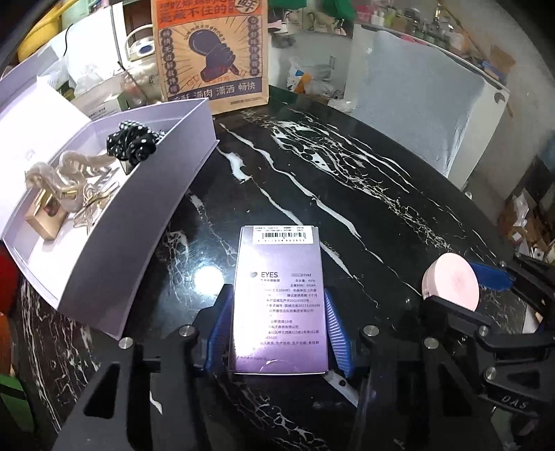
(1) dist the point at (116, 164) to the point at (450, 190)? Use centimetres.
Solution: They're about 42 cm apart.
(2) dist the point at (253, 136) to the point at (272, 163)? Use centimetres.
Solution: They're about 6 cm apart.
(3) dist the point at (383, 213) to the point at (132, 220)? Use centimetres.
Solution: They're about 19 cm apart.
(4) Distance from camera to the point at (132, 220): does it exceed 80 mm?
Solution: yes
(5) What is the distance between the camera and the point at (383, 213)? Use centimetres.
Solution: The depth is 17 cm.
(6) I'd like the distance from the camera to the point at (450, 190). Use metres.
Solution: Approximately 0.19 m.
